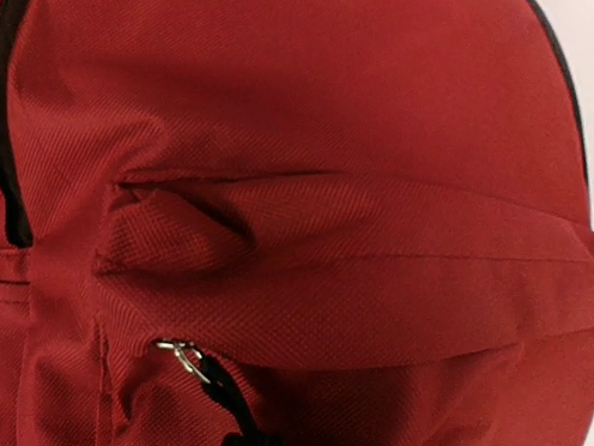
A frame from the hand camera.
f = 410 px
The distance between the lens and the surface at (199, 19) is 5 inches.
For the surface at (422, 377) versus the surface at (35, 100), closer to the camera is the surface at (35, 100).
Relative to the camera, the surface at (316, 283) sits at a depth of 4 inches.
In camera coordinates, the surface at (405, 348) has a depth of 5 inches.
The distance separating the surface at (199, 19) and the surface at (316, 283) is roughly 4 inches.
The camera is separated from the surface at (68, 210) by 4 inches.
